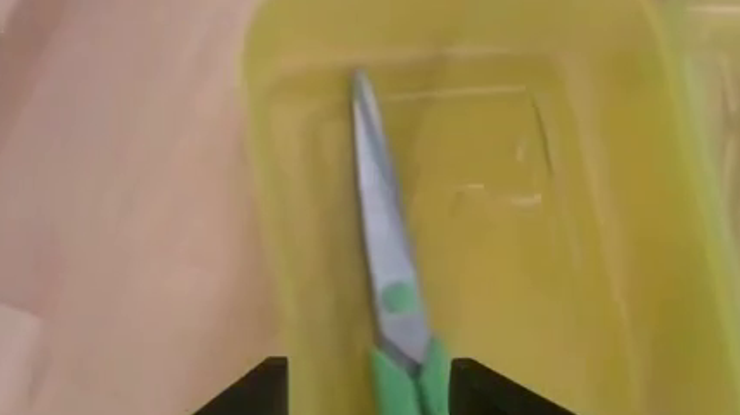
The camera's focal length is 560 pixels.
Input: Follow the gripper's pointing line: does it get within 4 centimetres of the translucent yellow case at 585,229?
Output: No.
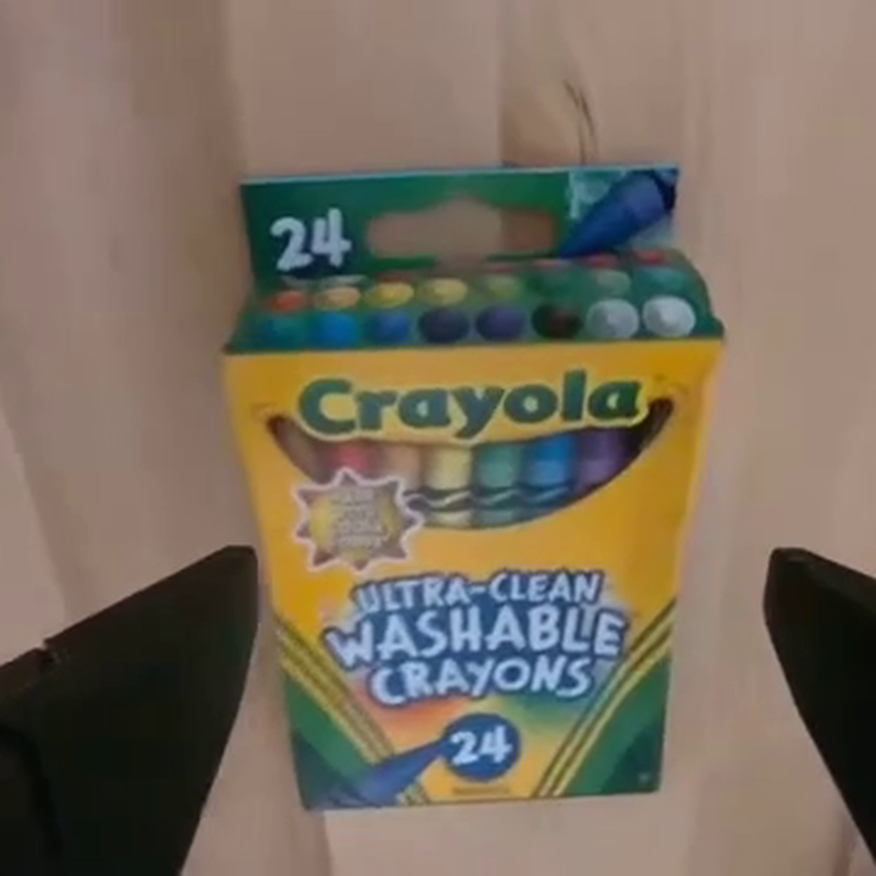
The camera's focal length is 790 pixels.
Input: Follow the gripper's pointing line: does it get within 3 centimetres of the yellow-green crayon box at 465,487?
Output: Yes.
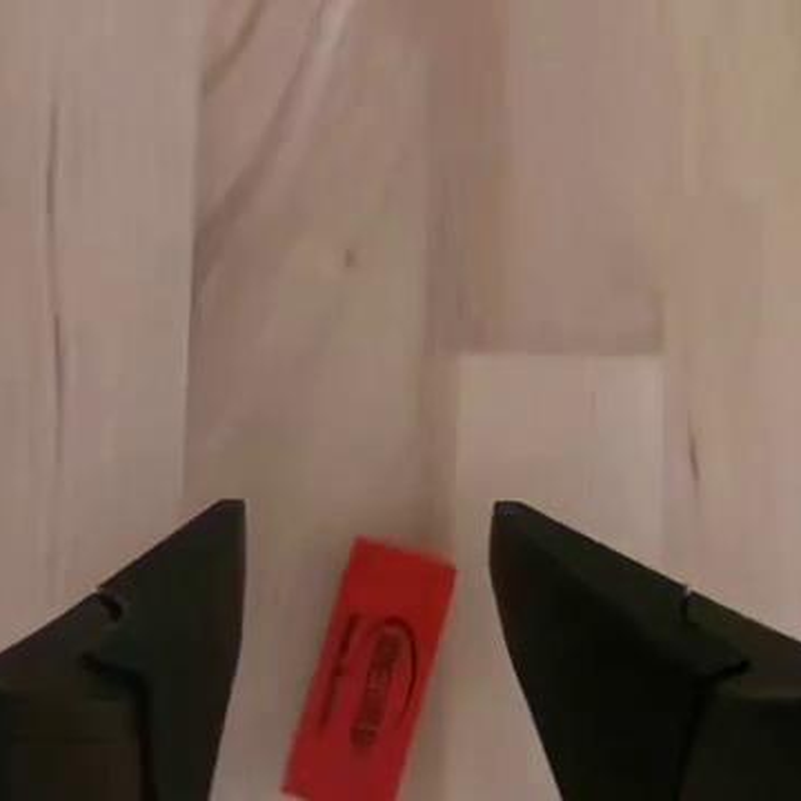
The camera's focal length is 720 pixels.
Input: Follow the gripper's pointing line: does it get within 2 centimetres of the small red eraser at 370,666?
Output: No.
